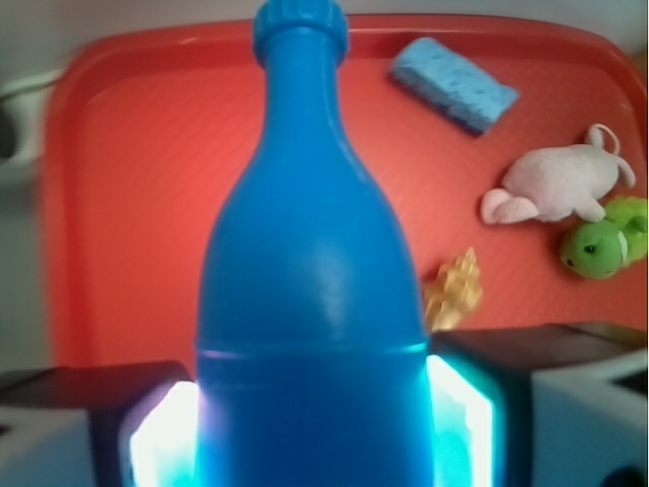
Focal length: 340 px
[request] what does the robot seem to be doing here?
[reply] it seems to be holding a blue bottle-shaped object in its gripper above the tray.
[request] If I drew a straight line from the spot at pixel <60, 241> to the pink plush mouse at <558, 183>, how long would it be? Report lengths in cm. Format: JSON
[reply] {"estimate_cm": 25.4}
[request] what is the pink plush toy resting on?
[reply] it's resting on the red tray.
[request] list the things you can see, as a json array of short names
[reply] ["blue bottle", "red tray", "blue sponge", "pink plush toy", "green plush toy", "gold spiky object", "gripper fingers"]
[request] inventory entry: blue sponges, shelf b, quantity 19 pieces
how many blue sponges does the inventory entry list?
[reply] 19 pieces
